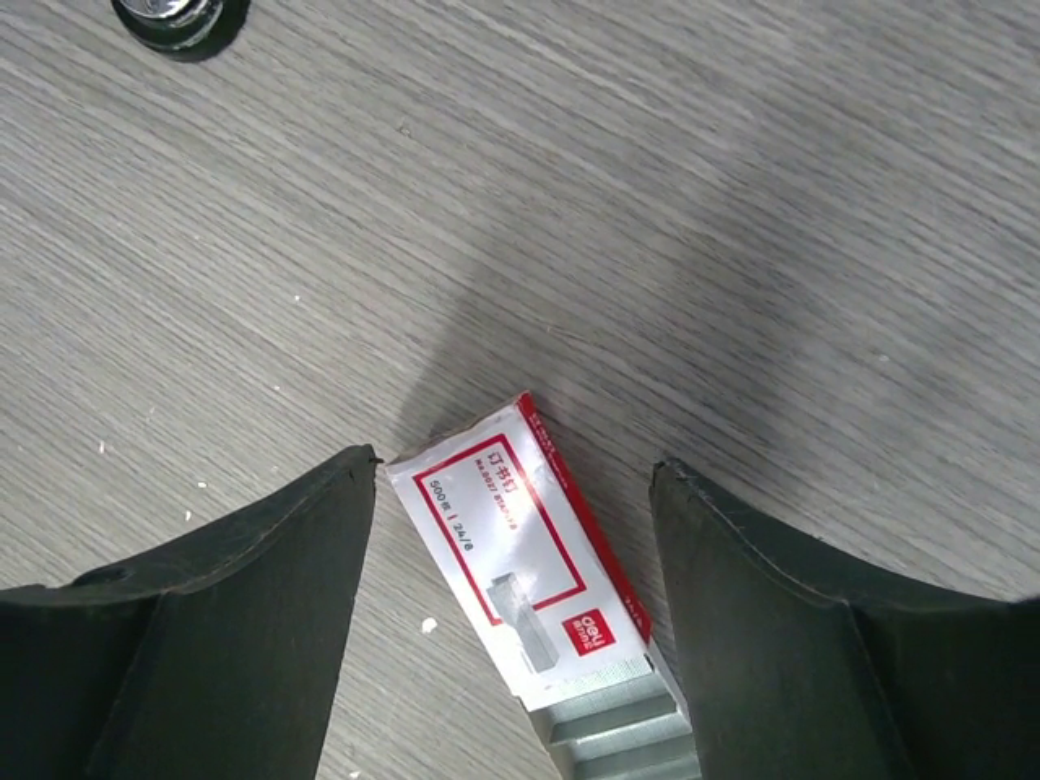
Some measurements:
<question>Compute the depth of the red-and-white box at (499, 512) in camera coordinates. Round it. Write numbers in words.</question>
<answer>Fifteen centimetres.</answer>
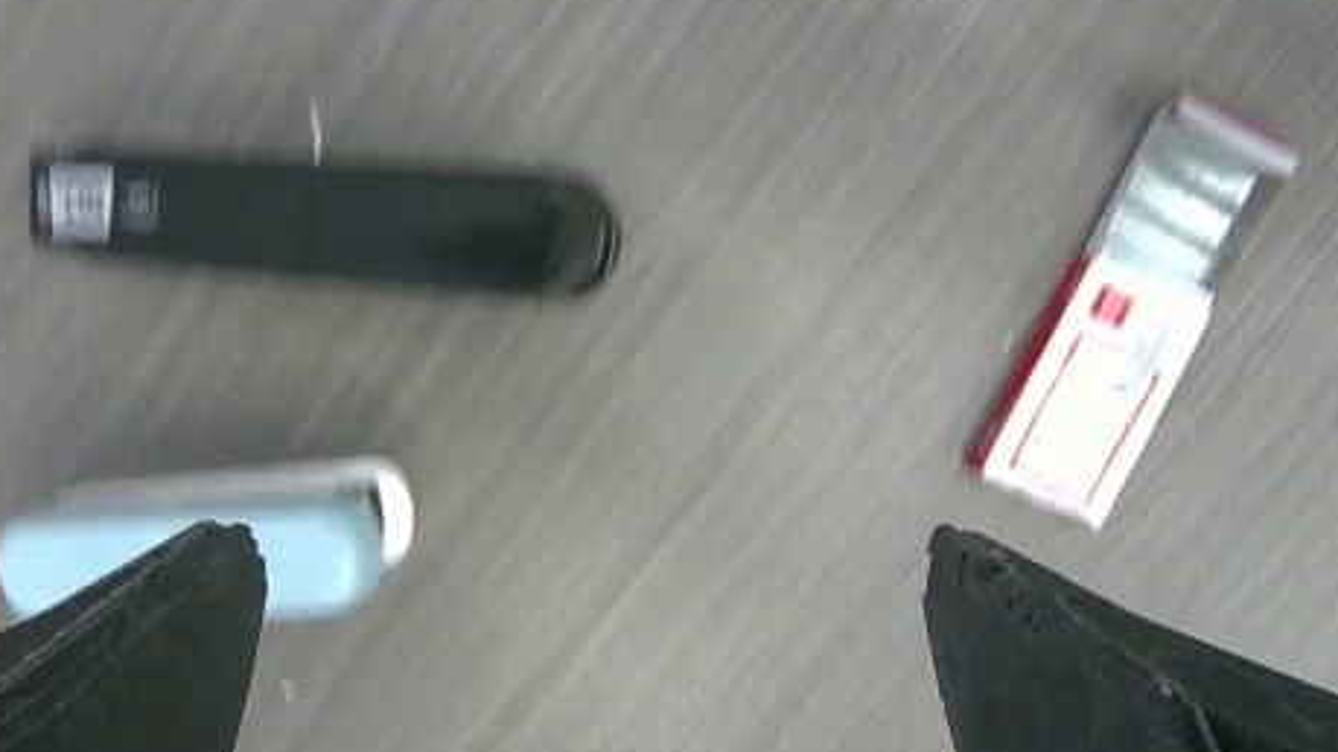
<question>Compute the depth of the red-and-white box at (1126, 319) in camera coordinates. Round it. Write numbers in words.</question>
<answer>Thirty-one centimetres.</answer>
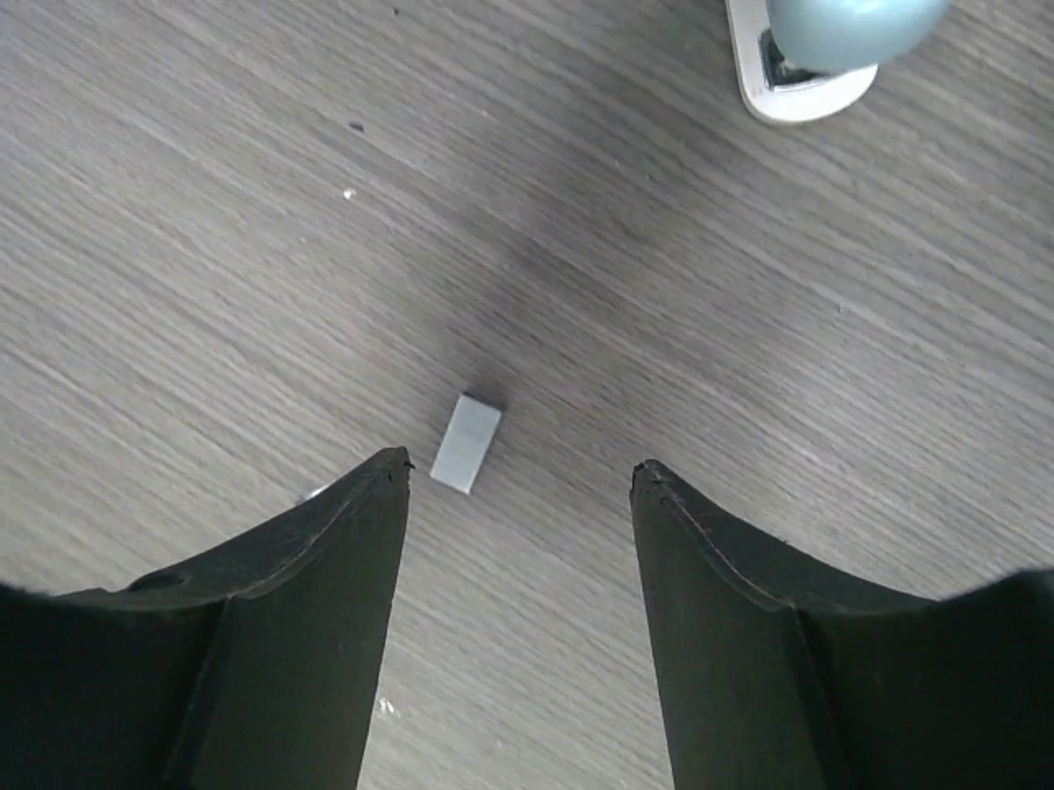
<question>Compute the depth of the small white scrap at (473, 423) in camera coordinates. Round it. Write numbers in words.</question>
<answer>Eighteen centimetres.</answer>
